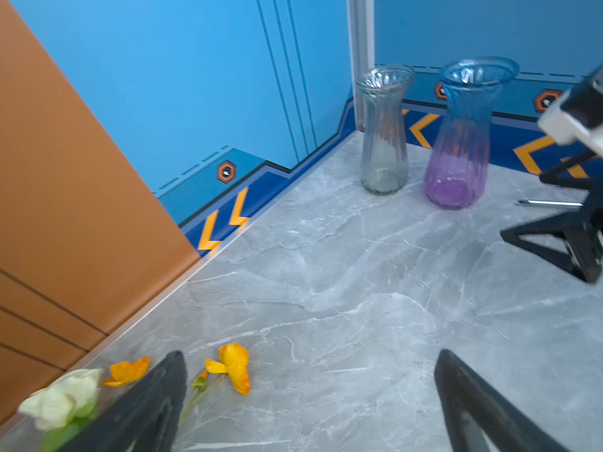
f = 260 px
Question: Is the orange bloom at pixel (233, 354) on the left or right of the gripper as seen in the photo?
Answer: left

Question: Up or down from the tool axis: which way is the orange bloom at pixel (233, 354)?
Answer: down

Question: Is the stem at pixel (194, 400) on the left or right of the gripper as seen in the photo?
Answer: left

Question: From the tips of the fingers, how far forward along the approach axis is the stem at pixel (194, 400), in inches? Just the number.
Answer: 6

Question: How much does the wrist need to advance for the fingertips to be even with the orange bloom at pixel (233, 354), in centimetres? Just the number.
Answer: 18

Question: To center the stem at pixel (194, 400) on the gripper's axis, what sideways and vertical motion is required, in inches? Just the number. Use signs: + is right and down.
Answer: (-6, 11)

